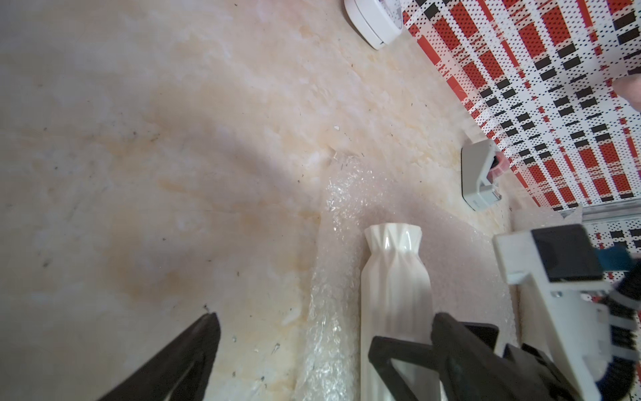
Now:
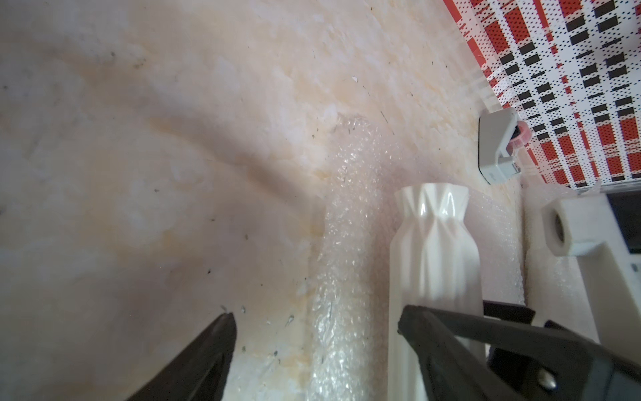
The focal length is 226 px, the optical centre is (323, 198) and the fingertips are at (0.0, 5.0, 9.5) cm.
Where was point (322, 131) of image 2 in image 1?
[306, 176]
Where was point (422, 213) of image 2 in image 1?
[386, 247]
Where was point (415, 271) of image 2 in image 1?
[382, 296]
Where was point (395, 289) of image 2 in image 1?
[365, 312]
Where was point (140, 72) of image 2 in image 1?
[155, 144]
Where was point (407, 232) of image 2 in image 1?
[375, 263]
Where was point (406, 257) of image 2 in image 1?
[374, 285]
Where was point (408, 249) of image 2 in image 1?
[376, 277]
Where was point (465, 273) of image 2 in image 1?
[420, 298]
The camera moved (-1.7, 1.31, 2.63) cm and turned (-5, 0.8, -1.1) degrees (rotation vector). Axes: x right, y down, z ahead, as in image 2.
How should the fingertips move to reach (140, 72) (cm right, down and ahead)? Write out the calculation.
Same point in image 1: (155, 144)
Lens distortion: small
With the camera's turn undone = (155, 144) rotated by (5, -0.8, 1.1) degrees = (147, 119)
Parallax in y = 119 − 72 = 47 px
Pixels from centre = 119 − 198 = -79 px
Depth = (focal length × move down − pixels from centre × move ahead) / parallax = (226 × 1.31 − (-79) × 2.63) / 47 = (296.06 − (-207.77)) / 47 = 503.83 / 47 = 10.7 cm
Right of the camera ≈ -8.7 cm
Down from the camera ≈ -5.6 cm
From the fingertips = (right, down, depth) − fingertips = (-8.7, -5.6, 10.7) − (0.0, 5.0, 9.5) = (-8.7, -10.6, 1.2) cm
Would the fingertips close on that exact spot? no
